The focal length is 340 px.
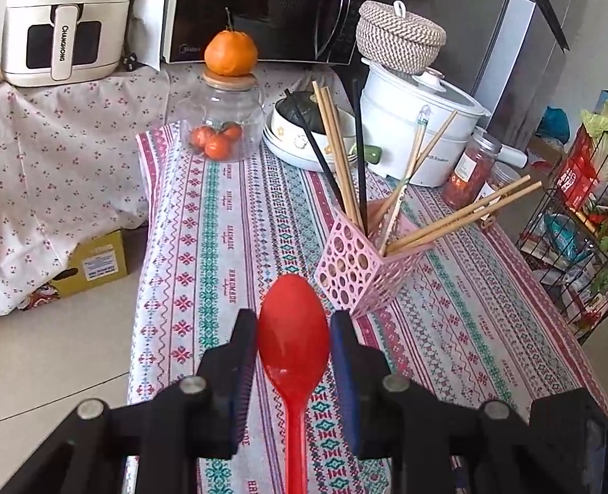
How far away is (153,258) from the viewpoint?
350mm

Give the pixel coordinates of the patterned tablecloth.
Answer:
(208, 242)

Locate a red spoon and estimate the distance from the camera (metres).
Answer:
[294,330], 0.120 metres

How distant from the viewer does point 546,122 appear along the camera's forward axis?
6.817 feet

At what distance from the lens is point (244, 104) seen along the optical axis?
46.5cm

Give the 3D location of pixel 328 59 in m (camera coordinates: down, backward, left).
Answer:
(-0.421, -0.682, -0.058)

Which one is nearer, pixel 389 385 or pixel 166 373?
pixel 389 385

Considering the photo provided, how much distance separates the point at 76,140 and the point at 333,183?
0.48 meters

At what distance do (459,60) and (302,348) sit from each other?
2.752ft

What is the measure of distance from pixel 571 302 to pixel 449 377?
467 mm

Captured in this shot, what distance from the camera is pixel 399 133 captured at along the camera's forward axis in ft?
1.74

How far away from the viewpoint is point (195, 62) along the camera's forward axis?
19.64 inches

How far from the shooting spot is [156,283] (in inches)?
12.62

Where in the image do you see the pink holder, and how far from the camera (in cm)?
[371,264], 29.5 cm

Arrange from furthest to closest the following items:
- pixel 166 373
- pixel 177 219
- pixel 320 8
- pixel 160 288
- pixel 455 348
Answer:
pixel 320 8 > pixel 177 219 > pixel 455 348 > pixel 160 288 > pixel 166 373

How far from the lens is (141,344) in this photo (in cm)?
26.9

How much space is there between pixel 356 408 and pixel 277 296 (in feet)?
0.20

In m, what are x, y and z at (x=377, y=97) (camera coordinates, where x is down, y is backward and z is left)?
(-0.254, -0.532, -0.127)

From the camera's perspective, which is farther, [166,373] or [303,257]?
[303,257]

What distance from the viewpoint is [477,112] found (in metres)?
0.49
